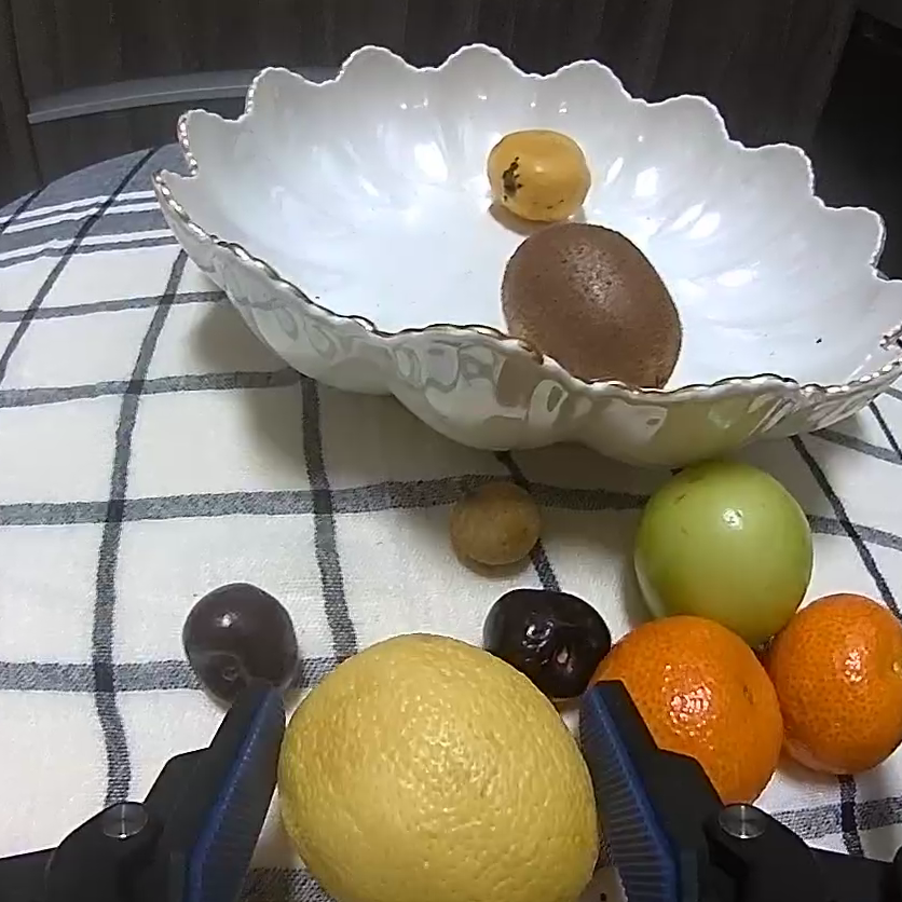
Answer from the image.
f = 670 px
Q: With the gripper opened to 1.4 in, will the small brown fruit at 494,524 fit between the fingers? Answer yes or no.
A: yes
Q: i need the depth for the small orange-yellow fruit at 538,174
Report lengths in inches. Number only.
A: 10.2
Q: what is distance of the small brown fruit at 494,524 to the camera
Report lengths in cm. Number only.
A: 17.0
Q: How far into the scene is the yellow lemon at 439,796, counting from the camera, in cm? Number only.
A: 9.3
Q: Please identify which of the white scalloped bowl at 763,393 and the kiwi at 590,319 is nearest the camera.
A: white scalloped bowl
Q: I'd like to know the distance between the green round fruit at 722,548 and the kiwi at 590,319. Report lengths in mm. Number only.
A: 80
